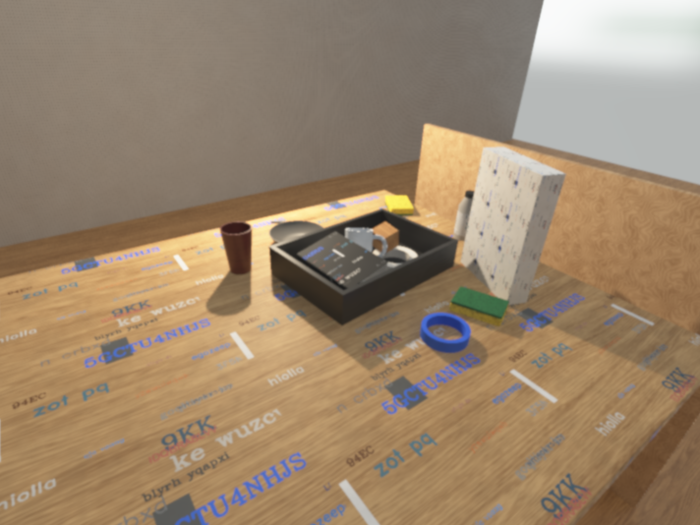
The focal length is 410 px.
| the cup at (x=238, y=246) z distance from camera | 94.4 cm |
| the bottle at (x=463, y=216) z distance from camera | 115.9 cm |
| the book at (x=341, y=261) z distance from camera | 91.7 cm |
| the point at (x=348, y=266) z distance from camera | 90.0 cm |
